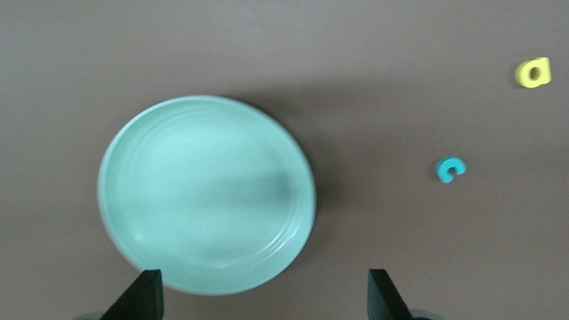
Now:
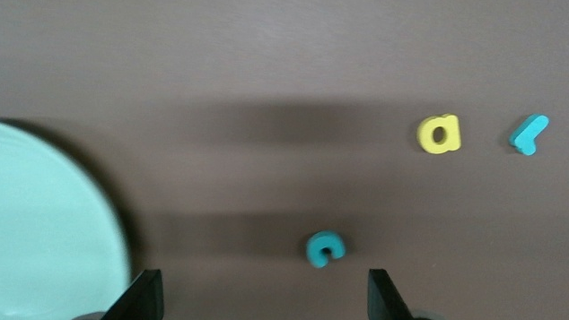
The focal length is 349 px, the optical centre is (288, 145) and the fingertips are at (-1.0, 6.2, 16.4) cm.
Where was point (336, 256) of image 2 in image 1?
[459, 173]
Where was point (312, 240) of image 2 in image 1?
[441, 162]
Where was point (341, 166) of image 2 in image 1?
[459, 104]
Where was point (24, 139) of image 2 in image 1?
[240, 107]
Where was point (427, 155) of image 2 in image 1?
[524, 89]
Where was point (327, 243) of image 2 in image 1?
[452, 164]
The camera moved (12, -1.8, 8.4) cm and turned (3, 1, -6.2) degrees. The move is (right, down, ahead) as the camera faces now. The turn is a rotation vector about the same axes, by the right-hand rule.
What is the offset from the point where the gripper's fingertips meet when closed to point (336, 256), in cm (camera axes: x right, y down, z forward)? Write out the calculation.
Match in image 1: (459, 173)
Lens distortion: small
Corrected for the turn = (459, 173) rotated by (-3, -1, 6.2) degrees = (448, 209)
Shift in x = 448 − 336 = 112 px
Pixels from centre = 448 − 288 = 160 px
Depth = (focal length × move right − pixels from centre × move ahead) ÷ shift = (349 × 12 − 160 × 8.4) ÷ 112 = (4188 − 1344) ÷ 112 = 2844 ÷ 112 = 25.4 cm
Right of the camera = (x − centre x) × depth ÷ focal length = (336 − 288) × 25.4 ÷ 349 = 3.5 cm
Down from the camera = (y − centre y) × depth ÷ focal length = (256 − 145) × 25.4 ÷ 349 = 8.1 cm
From the fingertips = (right, down, depth) − fingertips = (3.5, 8.1, 25.4) − (-1.0, 6.2, 16.4) = (4.5, 1.9, 9.0) cm
Is that point where the fingertips would close? no
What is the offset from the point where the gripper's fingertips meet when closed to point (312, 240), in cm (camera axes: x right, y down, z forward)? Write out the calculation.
Match in image 1: (441, 162)
Lens distortion: small
Corrected for the turn = (441, 162) rotated by (-3, -1, 6.2) degrees = (431, 196)
Shift in x = 431 − 312 = 119 px
Pixels from centre = 431 − 288 = 143 px
Depth = (focal length × move right − pixels from centre × move ahead) ÷ shift = (349 × 12 − 143 × 8.4) ÷ 119 = (4188 − 1201.2) ÷ 119 = 2986.8 ÷ 119 = 25.1 cm
Right of the camera = (x − centre x) × depth ÷ focal length = (312 − 288) × 25.1 ÷ 349 = 1.7 cm
Down from the camera = (y − centre y) × depth ÷ focal length = (240 − 145) × 25.1 ÷ 349 = 6.8 cm
From the fingertips = (right, down, depth) − fingertips = (1.7, 6.8, 25.1) − (-1.0, 6.2, 16.4) = (2.7, 0.6, 8.7) cm
Is that point where the fingertips would close? no
